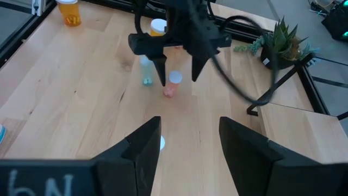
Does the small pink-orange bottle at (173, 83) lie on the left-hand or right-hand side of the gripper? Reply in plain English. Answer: For alignment with the small pink-orange bottle at (173, 83), the direction of travel is left.
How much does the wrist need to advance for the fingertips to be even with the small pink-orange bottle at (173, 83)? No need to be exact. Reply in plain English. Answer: Counting only the direction the gripper points, the small pink-orange bottle at (173, 83) is ahead of the jaw tips by 22 centimetres.
